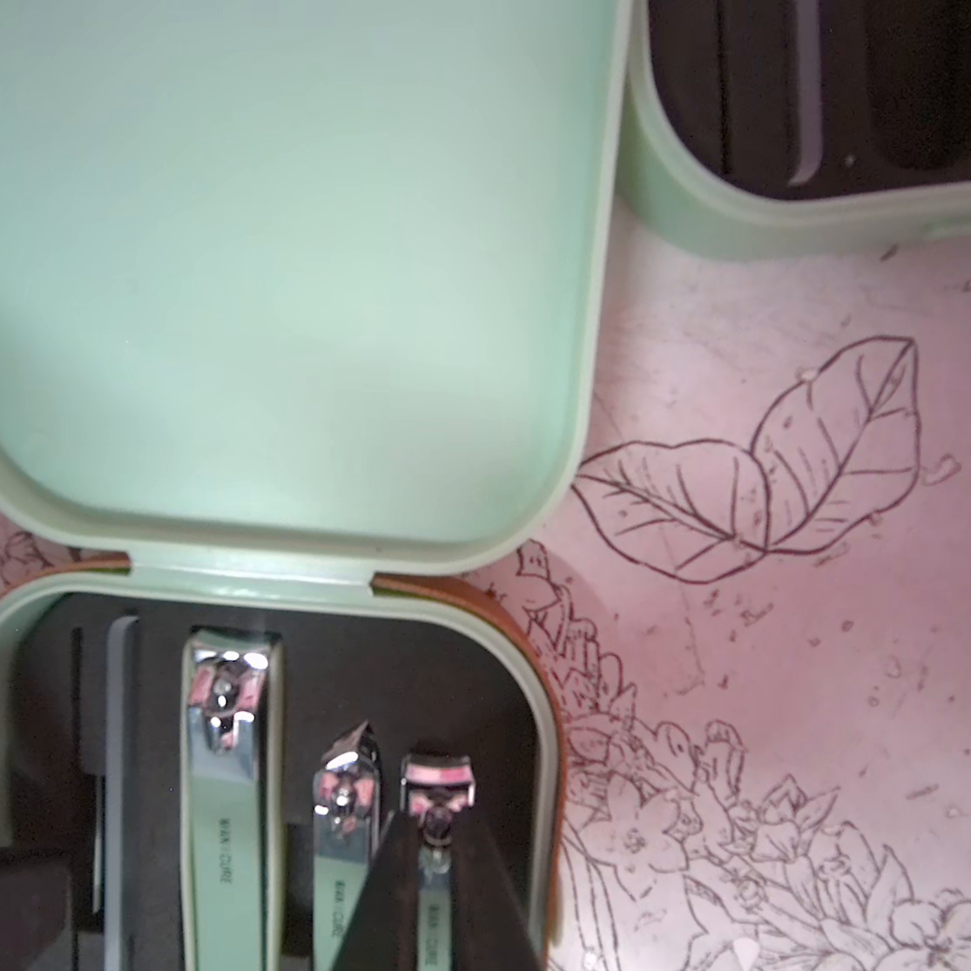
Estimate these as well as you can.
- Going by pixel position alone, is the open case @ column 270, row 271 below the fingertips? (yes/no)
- No
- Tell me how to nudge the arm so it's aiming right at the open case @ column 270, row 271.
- 1.1 in to the left / 3.1 in up
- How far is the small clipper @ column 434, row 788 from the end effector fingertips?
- 0.4 in
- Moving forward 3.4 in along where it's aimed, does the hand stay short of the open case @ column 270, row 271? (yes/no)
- No
